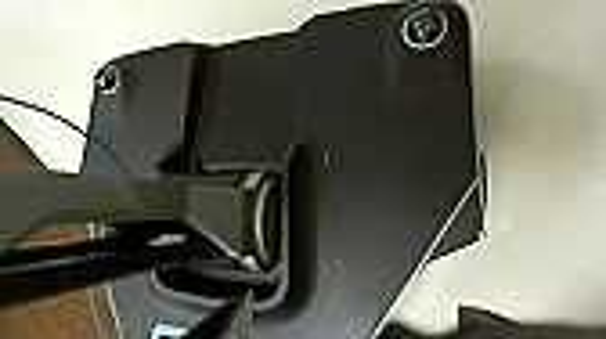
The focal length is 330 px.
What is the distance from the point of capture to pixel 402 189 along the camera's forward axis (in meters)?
0.40

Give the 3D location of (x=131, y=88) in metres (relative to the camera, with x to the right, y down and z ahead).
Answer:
(-0.304, -0.145, 0.579)

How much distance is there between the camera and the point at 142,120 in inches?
22.05

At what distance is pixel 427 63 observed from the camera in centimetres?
39.9

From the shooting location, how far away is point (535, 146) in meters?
0.58

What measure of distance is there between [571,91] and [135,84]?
0.76 m

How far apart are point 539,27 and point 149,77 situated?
0.70 metres

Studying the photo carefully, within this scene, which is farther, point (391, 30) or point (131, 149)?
point (131, 149)

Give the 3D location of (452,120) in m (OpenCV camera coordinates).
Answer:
(0.178, -0.058, 0.387)

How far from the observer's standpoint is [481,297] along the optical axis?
1.951ft

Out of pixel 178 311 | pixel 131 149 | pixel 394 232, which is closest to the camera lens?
pixel 394 232

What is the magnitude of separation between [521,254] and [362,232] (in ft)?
1.21

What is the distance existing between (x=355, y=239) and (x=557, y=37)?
20.92 inches

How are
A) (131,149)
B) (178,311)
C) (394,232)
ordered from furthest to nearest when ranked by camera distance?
(131,149) > (178,311) > (394,232)

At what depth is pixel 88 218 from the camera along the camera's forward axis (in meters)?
0.22

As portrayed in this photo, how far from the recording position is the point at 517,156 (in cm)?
58.6

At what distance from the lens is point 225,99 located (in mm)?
553

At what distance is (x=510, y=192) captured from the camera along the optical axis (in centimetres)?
58.7

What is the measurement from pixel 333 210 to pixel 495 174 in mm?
366

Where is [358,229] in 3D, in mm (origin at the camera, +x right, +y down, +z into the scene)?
(69, 74, 402)

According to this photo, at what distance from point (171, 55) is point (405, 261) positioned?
1.612ft

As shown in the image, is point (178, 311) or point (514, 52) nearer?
point (178, 311)

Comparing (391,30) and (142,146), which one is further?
(142,146)
